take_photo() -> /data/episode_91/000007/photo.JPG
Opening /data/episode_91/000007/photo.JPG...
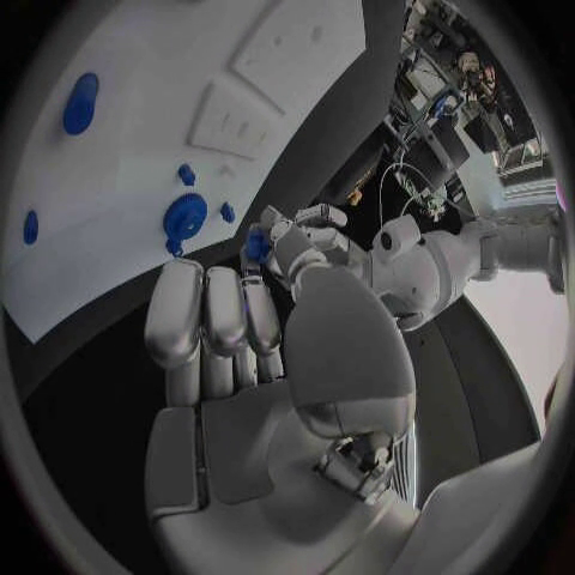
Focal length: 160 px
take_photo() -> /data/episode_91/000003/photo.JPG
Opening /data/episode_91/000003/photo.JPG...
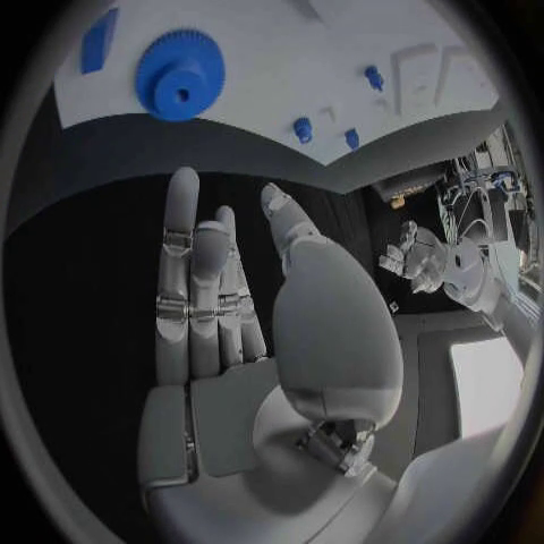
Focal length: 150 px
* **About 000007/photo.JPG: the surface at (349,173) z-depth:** 42.9 in.
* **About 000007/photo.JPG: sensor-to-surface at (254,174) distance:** 9.1 in.
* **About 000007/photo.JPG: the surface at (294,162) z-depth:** 11.6 in.
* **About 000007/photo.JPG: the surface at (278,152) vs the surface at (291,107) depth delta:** 2.8 in.
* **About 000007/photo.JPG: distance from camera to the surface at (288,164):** 11.3 in.
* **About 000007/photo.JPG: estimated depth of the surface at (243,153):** 6.7 in.
